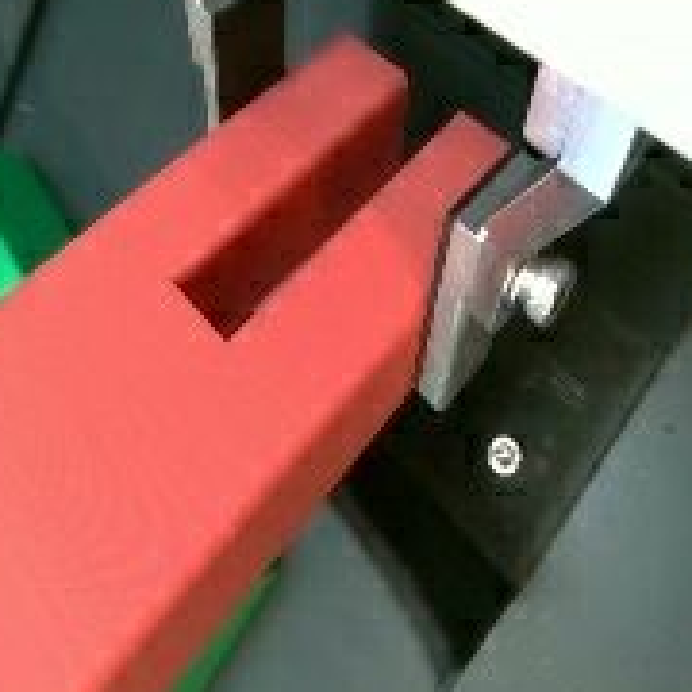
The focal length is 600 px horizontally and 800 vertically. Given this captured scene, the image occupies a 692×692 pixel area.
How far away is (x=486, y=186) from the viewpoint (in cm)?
11.6

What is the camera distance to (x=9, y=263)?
0.254 meters

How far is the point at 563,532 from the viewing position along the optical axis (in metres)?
0.200

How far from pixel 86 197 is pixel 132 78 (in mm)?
52

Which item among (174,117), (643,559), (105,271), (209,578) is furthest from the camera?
(174,117)

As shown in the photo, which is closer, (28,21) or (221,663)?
(221,663)

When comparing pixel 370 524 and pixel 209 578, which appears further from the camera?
pixel 370 524

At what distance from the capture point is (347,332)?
12.3cm

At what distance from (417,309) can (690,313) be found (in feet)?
0.299

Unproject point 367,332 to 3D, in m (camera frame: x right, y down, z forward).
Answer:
(0.004, -0.002, 0.124)

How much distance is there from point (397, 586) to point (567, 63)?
111mm

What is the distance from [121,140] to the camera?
11.70 inches

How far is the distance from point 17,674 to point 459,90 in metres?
0.168

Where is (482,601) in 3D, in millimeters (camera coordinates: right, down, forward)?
(39, 55, 174)

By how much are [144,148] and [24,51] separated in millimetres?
110

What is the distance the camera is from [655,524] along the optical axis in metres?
0.189

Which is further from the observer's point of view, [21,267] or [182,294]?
[21,267]

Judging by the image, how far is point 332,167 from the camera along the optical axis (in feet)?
0.513

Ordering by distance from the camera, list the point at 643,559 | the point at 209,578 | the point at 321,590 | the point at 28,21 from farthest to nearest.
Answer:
the point at 28,21
the point at 321,590
the point at 643,559
the point at 209,578

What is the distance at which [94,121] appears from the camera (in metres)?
0.306

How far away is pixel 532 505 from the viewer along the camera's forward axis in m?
0.197

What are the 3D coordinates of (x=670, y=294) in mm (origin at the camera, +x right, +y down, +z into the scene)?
(89, -11, 173)

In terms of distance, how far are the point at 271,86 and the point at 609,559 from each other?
0.149 metres
